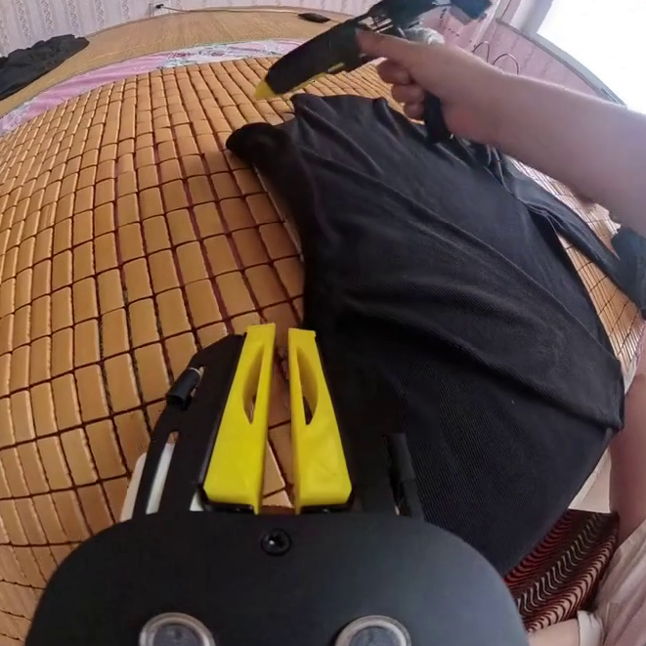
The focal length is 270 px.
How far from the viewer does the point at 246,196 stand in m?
0.253

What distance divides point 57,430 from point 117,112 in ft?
1.487

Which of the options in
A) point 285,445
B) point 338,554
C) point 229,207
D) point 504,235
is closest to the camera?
point 338,554

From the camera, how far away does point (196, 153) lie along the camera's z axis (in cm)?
26.3

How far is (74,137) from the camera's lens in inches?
9.38

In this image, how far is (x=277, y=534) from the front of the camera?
0.153ft

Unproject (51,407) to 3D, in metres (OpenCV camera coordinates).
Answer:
(-0.206, 0.065, 0.138)

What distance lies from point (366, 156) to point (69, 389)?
15.84 inches

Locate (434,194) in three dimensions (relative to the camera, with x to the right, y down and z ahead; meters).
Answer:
(0.149, -0.165, 0.326)

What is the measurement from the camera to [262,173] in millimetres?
267

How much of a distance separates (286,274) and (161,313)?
0.351 feet

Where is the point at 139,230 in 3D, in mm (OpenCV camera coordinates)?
(-168, -88, 210)

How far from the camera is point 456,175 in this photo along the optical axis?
1.197 feet

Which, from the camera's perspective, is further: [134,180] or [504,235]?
[504,235]

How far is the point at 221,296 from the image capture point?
206mm

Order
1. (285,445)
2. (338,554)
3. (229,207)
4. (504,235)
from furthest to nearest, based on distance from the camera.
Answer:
(504,235), (229,207), (285,445), (338,554)

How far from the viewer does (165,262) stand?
8.08 inches

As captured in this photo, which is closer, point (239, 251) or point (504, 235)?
point (239, 251)

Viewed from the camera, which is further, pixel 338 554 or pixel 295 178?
pixel 295 178

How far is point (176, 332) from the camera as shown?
186mm

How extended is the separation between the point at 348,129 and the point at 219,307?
0.323m

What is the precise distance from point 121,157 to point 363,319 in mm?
337

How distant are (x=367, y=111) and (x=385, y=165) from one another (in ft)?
0.464
